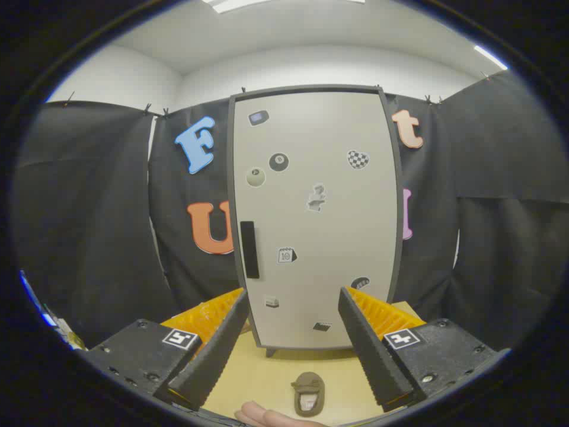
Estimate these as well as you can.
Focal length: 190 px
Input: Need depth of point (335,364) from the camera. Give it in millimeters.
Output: 453 mm
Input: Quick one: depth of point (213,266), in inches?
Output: 39.1 in
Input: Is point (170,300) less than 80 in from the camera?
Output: yes
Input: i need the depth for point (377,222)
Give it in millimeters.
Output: 384 mm
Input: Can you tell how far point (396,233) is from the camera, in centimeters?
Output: 37.6 cm
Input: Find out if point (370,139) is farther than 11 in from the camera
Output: yes
